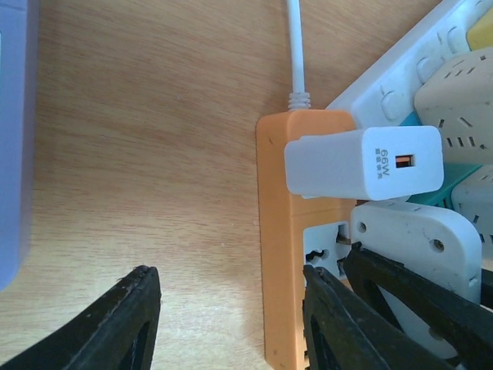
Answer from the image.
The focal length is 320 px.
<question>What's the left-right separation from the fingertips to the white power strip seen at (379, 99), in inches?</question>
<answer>It comes to 4 in right.</answer>
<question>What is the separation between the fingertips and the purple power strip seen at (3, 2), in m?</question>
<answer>Around 0.12 m, I'd say.</answer>
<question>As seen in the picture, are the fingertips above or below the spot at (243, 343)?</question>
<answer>The fingertips appear above the spot at (243, 343) in the picture.</answer>
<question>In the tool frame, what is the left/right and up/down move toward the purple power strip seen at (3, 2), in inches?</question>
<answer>You'd move 3 in left and 3 in up.</answer>
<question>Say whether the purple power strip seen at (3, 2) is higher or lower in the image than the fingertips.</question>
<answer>The purple power strip seen at (3, 2) is higher in the image.</answer>
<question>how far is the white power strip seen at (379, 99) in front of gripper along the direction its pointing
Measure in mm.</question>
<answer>About 123 mm, forward only.</answer>
